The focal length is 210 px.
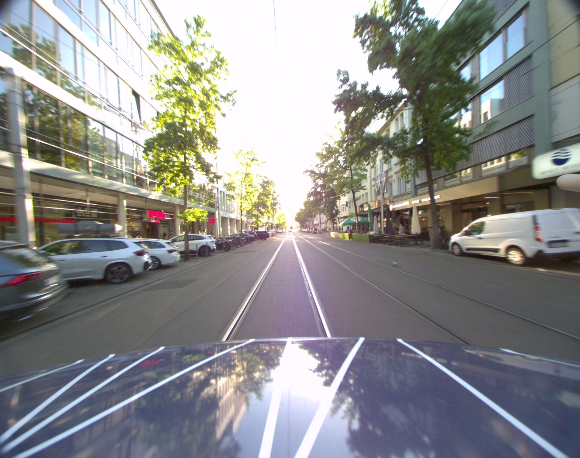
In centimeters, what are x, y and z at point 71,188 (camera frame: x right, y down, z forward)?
(-1077, -199, 1054)

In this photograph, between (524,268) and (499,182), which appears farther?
(499,182)

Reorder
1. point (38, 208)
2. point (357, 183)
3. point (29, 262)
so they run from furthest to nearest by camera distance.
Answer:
1. point (357, 183)
2. point (38, 208)
3. point (29, 262)

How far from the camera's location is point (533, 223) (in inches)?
267

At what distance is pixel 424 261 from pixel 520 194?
813 cm

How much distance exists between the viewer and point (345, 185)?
27442 millimetres

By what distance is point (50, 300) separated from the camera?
4.33 meters

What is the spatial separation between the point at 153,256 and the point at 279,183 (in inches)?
1348

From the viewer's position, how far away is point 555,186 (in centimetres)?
1017

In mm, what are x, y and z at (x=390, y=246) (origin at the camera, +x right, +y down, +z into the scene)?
(7898, 1379, 16655)

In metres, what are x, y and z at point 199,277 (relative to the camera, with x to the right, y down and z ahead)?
(-3.65, 1.94, 8.60)

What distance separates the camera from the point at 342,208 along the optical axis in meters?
58.7

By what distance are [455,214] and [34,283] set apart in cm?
2214

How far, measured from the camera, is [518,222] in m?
7.15

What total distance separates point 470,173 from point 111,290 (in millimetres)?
21107

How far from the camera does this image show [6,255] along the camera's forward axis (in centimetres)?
387

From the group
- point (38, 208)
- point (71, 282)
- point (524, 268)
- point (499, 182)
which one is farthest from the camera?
point (38, 208)

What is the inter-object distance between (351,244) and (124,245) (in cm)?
1719

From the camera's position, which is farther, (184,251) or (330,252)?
(330,252)

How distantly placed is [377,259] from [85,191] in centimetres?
1519

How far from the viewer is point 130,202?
1498 centimetres

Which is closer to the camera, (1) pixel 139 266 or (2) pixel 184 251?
(1) pixel 139 266

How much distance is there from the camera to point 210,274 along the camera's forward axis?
347 inches
